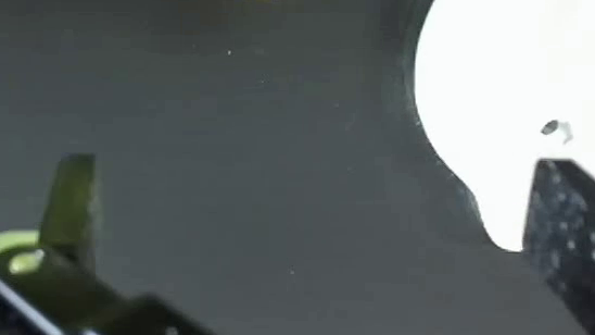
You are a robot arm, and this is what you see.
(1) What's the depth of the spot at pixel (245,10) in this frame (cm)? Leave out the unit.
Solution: 34.9
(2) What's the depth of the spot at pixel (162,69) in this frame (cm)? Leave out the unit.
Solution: 35.6
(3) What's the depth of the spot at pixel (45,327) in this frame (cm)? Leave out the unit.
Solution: 9.9
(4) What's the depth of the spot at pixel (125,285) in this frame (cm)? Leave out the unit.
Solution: 40.7
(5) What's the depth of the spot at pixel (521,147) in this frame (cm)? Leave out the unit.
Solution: 37.6
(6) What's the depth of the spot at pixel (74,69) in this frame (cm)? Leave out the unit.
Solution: 35.0
